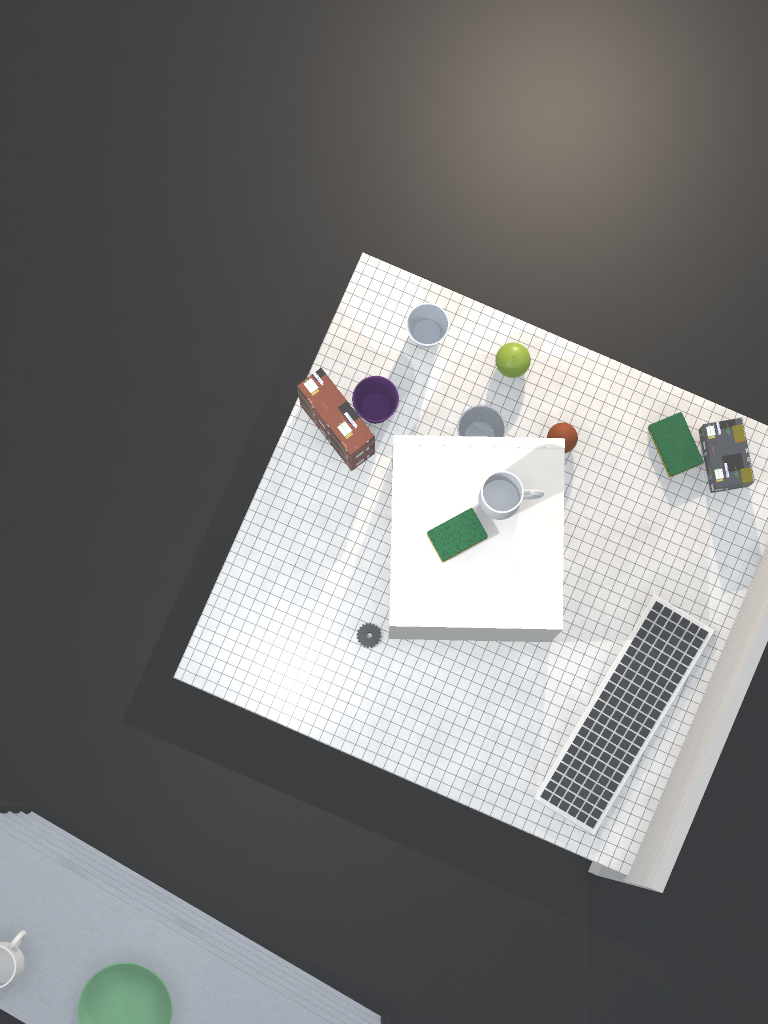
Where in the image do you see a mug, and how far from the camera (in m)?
(504, 495), 4.314 m

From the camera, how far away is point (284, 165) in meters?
5.534

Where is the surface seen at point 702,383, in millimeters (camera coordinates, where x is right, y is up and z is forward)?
(693, 280, 5479)

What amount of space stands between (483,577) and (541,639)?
28.8 cm

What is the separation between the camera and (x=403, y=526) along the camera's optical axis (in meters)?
4.311

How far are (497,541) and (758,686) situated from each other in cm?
129.1

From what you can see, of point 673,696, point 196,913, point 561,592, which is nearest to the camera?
point 561,592

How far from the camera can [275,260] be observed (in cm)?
550.9

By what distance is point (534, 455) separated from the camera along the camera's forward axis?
4.327 meters

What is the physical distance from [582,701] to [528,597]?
373 mm

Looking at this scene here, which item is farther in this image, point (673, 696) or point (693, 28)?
point (693, 28)

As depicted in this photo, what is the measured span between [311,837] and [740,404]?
4.323 ft

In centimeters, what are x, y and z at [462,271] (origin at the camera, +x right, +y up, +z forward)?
(17.2, 52.6, 550.7)

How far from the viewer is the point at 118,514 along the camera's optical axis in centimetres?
544.0

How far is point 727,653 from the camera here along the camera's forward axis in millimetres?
4493

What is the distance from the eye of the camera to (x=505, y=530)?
4311 millimetres

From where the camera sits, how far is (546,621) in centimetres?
429.2

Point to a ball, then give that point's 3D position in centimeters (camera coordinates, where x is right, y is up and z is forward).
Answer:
(564, 432), at (32.9, 14.5, 459.3)
